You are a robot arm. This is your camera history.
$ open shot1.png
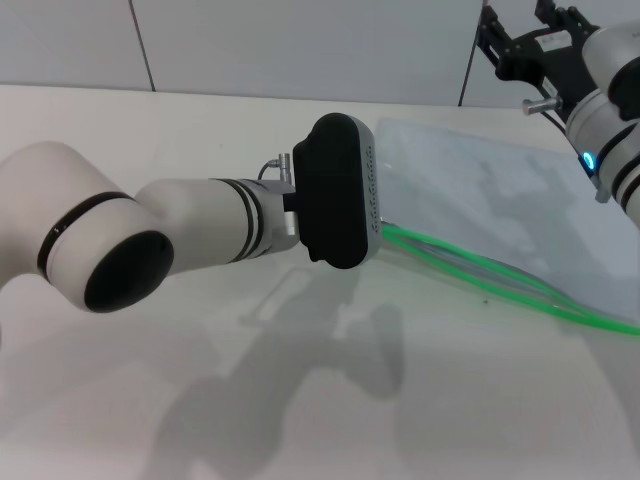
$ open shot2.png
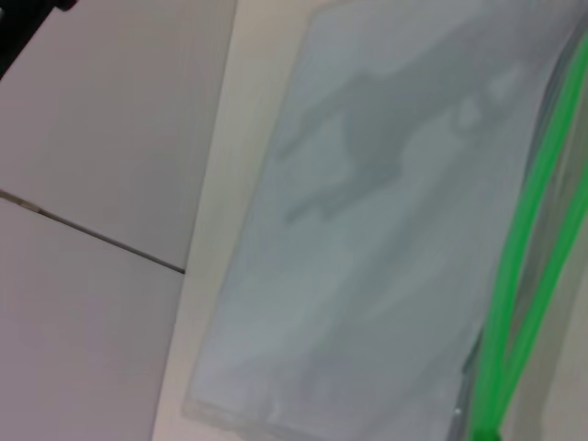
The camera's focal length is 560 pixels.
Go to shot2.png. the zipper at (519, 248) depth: 25.9 centimeters.
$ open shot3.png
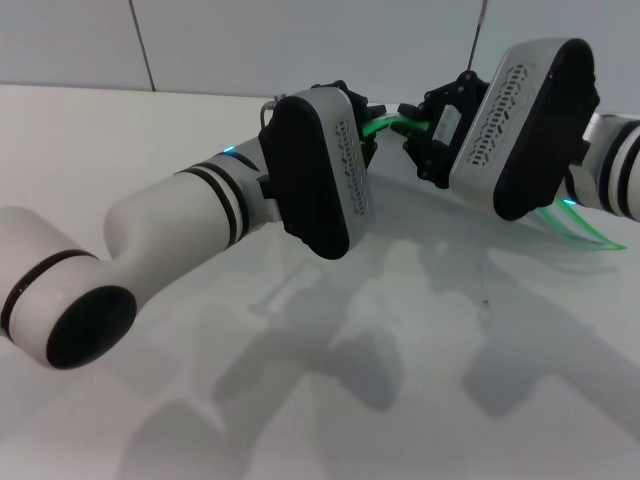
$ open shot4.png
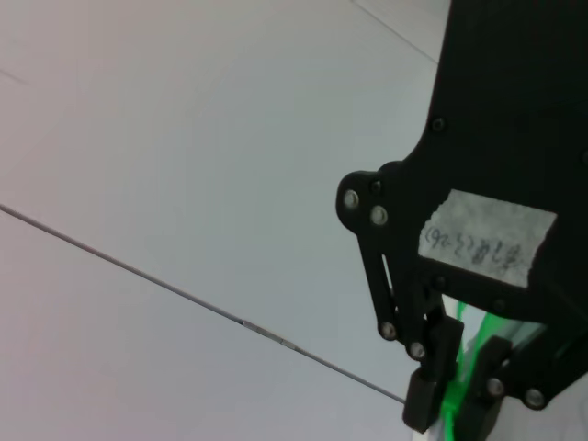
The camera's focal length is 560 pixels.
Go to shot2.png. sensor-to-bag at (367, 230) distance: 32.6 centimeters.
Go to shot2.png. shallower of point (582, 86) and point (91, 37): Point (582, 86).
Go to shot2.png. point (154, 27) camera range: 46.1 centimeters.
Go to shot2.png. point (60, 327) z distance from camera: 35.4 centimeters.
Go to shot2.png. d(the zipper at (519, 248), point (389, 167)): 9.8 centimeters.
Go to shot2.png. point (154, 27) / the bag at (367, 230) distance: 26.4 centimeters.
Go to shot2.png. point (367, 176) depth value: 34.2 centimeters.
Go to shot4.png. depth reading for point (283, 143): 49.6 centimeters.
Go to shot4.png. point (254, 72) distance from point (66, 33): 16.0 centimeters.
